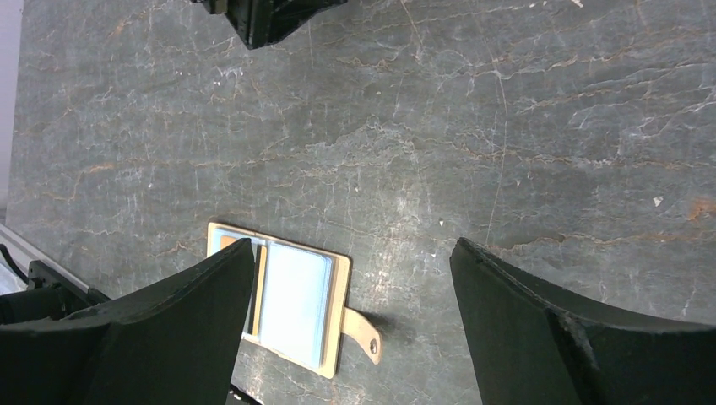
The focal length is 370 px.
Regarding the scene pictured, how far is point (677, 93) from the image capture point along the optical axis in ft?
0.647

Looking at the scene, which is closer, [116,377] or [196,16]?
[116,377]

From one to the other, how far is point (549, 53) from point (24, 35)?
731 millimetres

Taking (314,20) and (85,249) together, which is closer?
(314,20)

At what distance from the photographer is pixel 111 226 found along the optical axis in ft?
1.504

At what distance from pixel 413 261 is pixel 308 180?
0.367ft

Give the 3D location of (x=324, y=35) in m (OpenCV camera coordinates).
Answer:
(-0.026, -0.140, 0.302)

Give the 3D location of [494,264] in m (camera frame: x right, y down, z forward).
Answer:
(0.042, 0.018, 0.110)

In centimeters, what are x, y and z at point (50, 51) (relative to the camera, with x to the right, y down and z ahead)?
(-44.0, -22.0, 52.1)

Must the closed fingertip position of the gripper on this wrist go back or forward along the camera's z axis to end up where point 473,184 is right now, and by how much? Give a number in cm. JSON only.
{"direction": "forward", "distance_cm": 9.9}

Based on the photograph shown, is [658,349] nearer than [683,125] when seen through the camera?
Yes

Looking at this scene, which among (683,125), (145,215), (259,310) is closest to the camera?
(683,125)

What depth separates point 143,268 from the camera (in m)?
0.427

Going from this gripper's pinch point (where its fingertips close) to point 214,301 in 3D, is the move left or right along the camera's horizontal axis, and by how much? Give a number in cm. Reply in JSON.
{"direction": "left", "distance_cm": 3.9}

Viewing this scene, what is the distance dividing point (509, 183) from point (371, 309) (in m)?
0.139

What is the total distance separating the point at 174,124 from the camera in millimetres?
395

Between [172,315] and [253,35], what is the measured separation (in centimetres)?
16.3

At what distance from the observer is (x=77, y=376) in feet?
0.184

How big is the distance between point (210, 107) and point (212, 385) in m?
0.320

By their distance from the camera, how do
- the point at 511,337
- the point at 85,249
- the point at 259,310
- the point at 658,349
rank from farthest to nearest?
the point at 85,249 → the point at 259,310 → the point at 511,337 → the point at 658,349

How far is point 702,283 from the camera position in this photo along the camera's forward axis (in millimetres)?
194

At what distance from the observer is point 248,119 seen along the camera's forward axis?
1.127ft

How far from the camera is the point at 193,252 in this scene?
38.5 centimetres

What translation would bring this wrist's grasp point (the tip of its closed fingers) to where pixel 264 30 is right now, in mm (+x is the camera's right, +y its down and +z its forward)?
(-48, -110, 46)

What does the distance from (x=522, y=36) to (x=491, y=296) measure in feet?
0.646

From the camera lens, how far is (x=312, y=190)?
31.1cm

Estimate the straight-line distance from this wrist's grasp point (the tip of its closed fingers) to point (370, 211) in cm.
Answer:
13.7
